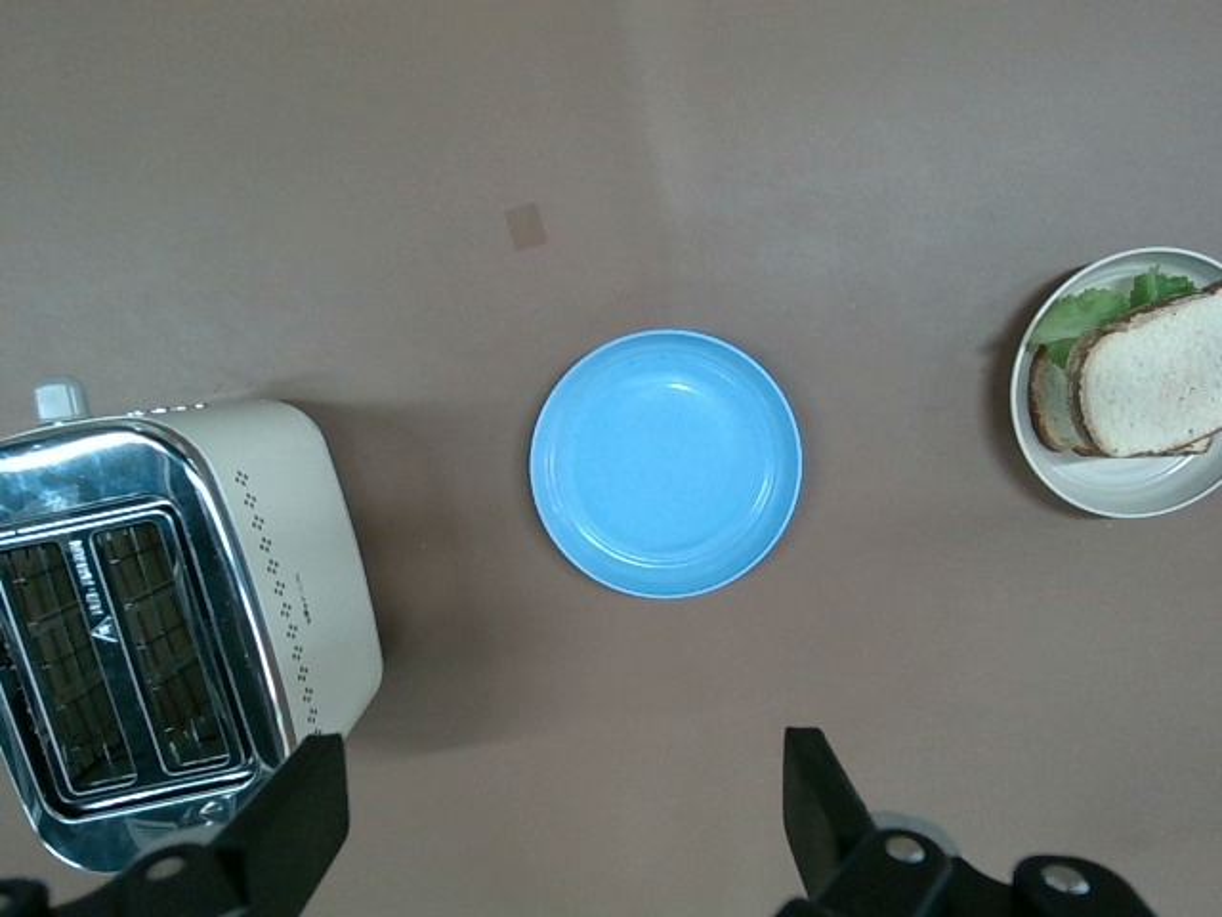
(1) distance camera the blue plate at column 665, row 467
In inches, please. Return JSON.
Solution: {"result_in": 21.9}
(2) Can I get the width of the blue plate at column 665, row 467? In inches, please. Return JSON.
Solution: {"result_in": 7.9}
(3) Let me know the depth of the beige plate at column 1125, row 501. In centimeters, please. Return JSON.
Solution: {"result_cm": 56.2}
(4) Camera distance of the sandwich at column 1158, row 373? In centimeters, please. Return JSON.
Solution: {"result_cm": 51.6}
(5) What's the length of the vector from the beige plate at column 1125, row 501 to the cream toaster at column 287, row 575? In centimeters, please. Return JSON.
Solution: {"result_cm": 59.8}
